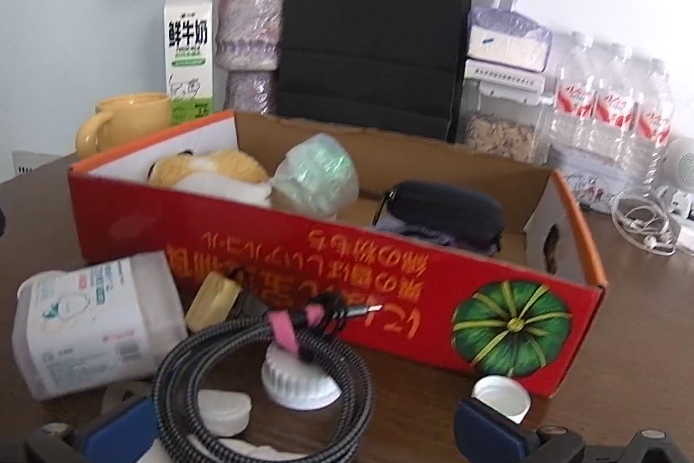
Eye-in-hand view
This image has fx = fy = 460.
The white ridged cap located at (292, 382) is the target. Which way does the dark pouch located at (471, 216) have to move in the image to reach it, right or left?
left
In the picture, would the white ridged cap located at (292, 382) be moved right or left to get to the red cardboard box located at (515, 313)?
right
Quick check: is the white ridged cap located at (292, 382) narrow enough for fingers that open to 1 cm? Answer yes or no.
no
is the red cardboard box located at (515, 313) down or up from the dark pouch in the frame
down
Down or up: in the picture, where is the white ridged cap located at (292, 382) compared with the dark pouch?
down
